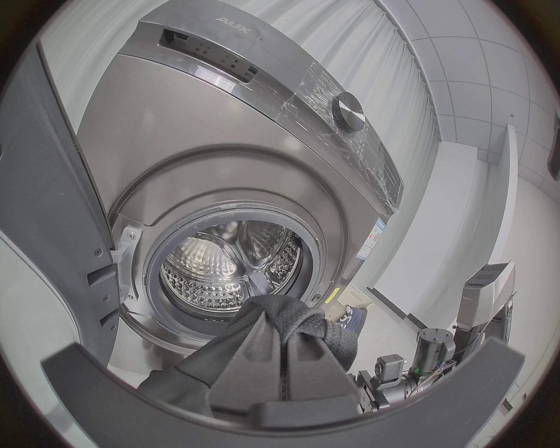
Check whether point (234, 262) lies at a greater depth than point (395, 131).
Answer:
no
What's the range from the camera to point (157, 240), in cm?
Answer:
About 16.2 cm.
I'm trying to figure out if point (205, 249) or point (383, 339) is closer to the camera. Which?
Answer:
Point (205, 249) is nearer.
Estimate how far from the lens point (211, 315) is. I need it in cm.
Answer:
32.2 cm, roughly.
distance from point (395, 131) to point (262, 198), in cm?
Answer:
About 145.3 cm, straight-line.
